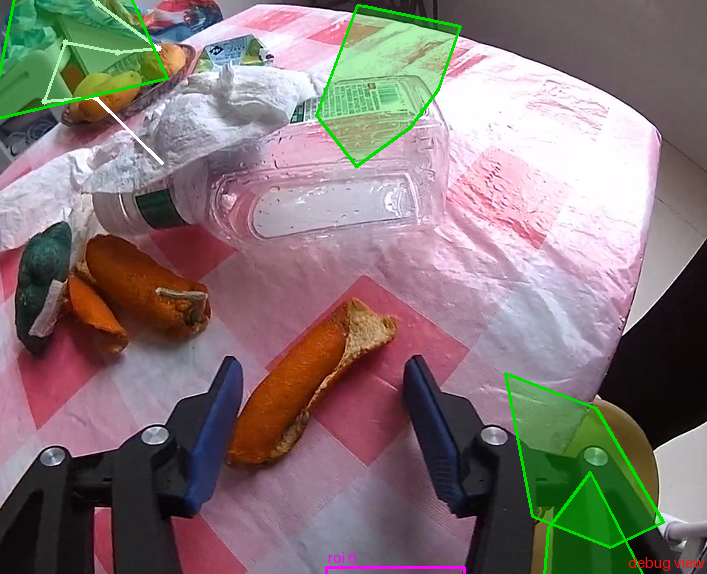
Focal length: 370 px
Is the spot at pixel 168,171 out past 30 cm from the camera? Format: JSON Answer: {"value": false}
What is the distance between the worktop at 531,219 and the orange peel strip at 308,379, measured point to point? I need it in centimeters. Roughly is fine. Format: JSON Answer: {"value_cm": 13}
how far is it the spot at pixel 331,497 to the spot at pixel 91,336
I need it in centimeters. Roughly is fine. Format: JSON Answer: {"value_cm": 13}
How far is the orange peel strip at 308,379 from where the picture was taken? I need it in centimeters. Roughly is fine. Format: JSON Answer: {"value_cm": 11}
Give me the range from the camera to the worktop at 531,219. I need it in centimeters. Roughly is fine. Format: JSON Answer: {"value_cm": 16}
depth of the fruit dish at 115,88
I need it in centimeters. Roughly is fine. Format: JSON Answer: {"value_cm": 24}
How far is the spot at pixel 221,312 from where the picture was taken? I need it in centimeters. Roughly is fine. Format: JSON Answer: {"value_cm": 15}
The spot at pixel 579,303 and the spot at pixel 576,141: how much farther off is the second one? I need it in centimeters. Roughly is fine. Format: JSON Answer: {"value_cm": 5}
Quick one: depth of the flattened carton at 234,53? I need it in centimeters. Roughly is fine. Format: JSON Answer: {"value_cm": 22}
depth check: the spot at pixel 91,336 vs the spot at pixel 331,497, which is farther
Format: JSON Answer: {"value": "spot at pixel 91,336"}
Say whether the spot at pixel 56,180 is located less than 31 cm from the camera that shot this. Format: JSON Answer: {"value": true}
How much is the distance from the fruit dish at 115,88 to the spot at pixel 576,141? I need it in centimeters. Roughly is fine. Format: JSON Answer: {"value_cm": 37}
